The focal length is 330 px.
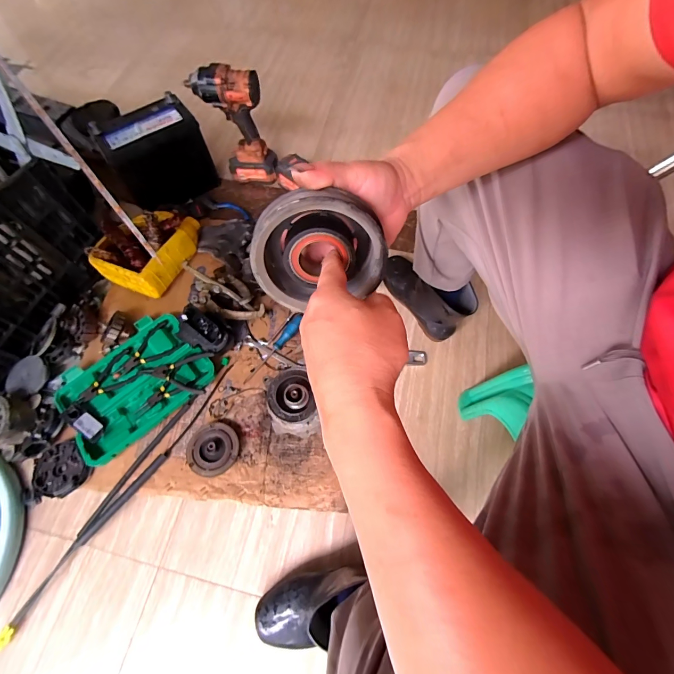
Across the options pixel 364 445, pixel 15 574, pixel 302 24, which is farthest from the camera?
pixel 302 24

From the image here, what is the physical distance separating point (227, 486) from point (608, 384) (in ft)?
2.12

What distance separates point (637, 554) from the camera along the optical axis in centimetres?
24.9

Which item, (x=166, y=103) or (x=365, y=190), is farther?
(x=166, y=103)

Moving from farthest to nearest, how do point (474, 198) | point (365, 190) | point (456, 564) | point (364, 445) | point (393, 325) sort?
1. point (474, 198)
2. point (365, 190)
3. point (393, 325)
4. point (364, 445)
5. point (456, 564)

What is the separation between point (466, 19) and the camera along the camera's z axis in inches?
57.18

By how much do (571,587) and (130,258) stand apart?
91.3cm

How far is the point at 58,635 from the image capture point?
2.017 ft

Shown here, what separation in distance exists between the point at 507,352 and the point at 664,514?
526 mm

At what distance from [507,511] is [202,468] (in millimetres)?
577

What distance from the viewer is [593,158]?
36.6 cm

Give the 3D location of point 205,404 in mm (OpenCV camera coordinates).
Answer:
(-290, 150, 740)

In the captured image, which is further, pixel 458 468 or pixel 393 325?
pixel 458 468

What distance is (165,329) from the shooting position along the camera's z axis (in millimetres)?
786

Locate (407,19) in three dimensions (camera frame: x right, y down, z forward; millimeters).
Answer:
(304, -1376, 1454)

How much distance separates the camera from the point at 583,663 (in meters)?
0.13

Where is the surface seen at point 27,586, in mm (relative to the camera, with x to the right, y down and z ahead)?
(-579, 467, 627)

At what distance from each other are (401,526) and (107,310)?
91.1 centimetres

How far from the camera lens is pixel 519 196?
37.8 cm

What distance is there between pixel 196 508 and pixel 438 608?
0.66 metres

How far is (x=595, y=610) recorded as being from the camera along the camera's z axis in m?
0.22

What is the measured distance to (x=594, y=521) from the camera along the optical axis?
0.27 meters

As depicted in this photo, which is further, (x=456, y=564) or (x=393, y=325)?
(x=393, y=325)
